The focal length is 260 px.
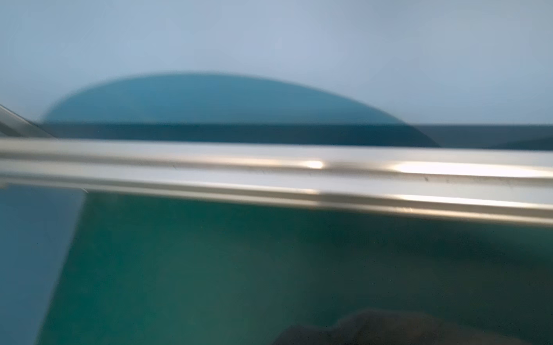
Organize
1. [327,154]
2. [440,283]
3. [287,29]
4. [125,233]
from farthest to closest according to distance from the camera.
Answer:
[125,233], [440,283], [327,154], [287,29]

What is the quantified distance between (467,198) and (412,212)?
0.031m

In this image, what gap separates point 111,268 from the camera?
0.903 feet

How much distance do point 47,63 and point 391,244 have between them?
283 millimetres

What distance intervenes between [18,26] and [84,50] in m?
0.032

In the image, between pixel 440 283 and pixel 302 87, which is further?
pixel 440 283

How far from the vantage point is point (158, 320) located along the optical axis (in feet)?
0.793

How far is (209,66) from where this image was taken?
0.169m

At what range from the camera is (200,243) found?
260mm

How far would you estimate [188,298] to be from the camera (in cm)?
24.2

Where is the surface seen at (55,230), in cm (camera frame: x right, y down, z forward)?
(-25.2, 6.4, 31.1)

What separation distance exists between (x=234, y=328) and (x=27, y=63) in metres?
0.239

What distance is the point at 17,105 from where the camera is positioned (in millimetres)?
254

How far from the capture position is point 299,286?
222mm

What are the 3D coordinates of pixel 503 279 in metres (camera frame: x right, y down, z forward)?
(0.176, 0.077, 0.186)

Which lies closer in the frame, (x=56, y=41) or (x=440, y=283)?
(x=56, y=41)

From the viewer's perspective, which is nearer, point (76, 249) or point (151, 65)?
point (151, 65)

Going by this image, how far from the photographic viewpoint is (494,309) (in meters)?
0.181

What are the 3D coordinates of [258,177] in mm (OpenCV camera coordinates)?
(-12, 4, 181)

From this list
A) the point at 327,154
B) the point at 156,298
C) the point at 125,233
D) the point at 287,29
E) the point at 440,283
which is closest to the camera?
the point at 287,29

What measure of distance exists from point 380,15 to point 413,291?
0.184 metres

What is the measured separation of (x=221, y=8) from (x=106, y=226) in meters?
0.262

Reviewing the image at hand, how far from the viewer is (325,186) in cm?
16.8
